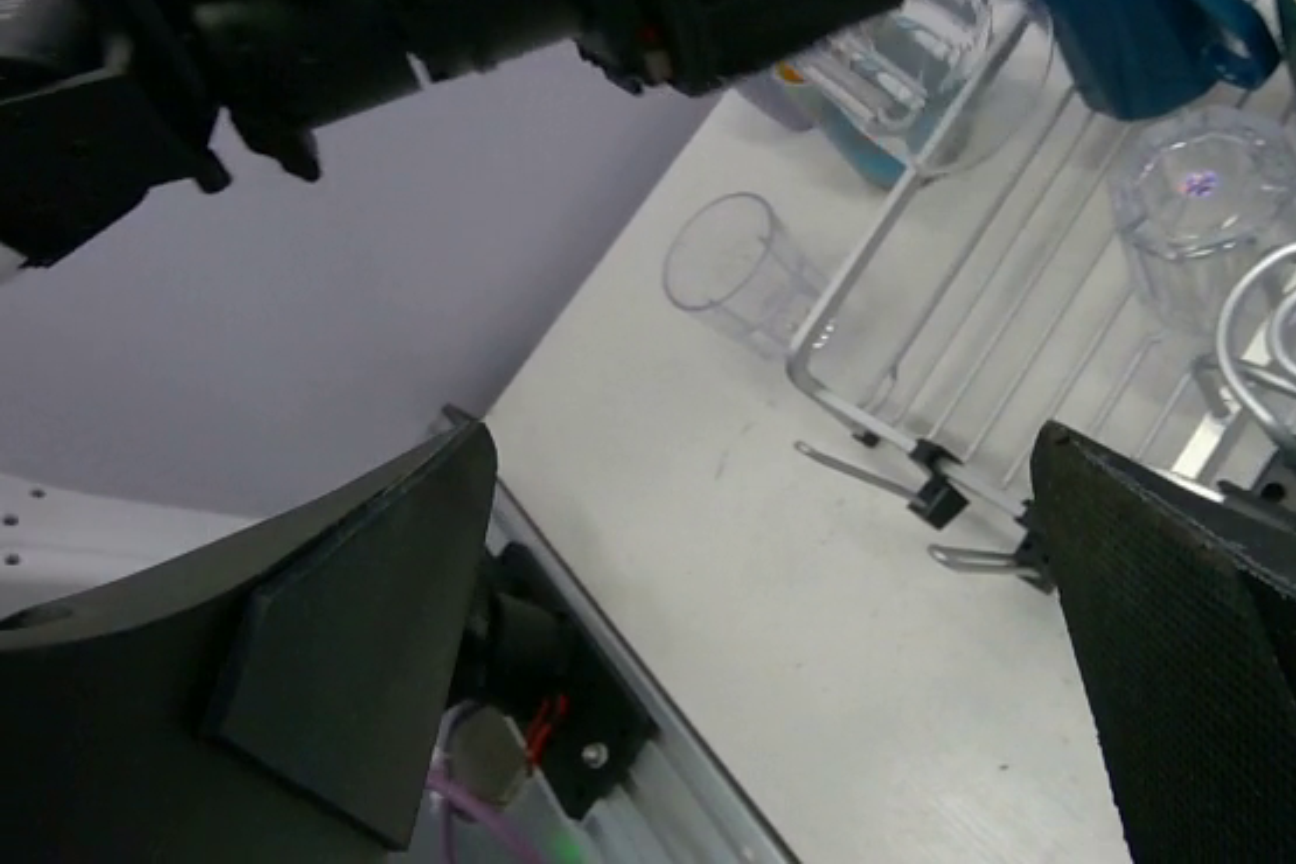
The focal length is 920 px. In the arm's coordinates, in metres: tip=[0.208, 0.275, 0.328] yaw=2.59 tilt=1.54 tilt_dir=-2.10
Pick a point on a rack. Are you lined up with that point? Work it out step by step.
Rack: at (984, 309)
Spot straight below the gripper: (1232, 773)
Error right in the image ≈ -0.063 m
Error up in the image ≈ 0.253 m
Image right, in the arm's axes = (cos(yaw), sin(yaw)) = (cos(2.59), sin(2.59)) = (-0.852, 0.524)
Image up, in the arm's axes = (-sin(yaw), cos(yaw)) = (-0.524, -0.852)
Move = error right · image right + error up · image up = -0.063 · (-0.852, 0.524) + 0.253 · (-0.524, -0.852) = (-0.079, -0.249) m
Target = tip + move = (0.208, 0.275) + (-0.079, -0.249) = (0.129, 0.026) m
Distance to move = √((-0.079)² + (-0.249)²) = 0.261 m
Lined up (within 0.02 m)? 0.261 ≥ 0.02, so no
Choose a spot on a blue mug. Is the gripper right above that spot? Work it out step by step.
Blue mug: at (1150, 24)
Spot straight below the gripper: (1232, 773)
Error right in the image ≈ 0.075 m, ignoring height (the point only appears left of the landing spot because of the viewpoint)
Error up in the image ≈ 0.283 m
Image right, in the arm's axes = (cos(yaw), sin(yaw)) = (cos(2.59), sin(2.59)) = (-0.852, 0.524)
Image up, in the arm's axes = (-sin(yaw), cos(yaw)) = (-0.524, -0.852)
Move = error right · image right + error up · image up = 0.075 · (-0.852, 0.524) + 0.283 · (-0.524, -0.852) = (-0.212, -0.202) m
Target = tip + move = (0.208, 0.275) + (-0.212, -0.202) = (-0.004, 0.073) m
Distance to move = √((-0.212)² + (-0.202)²) = 0.293 m
Lined up (within 0.02 m)? 0.293 ≥ 0.02, so no
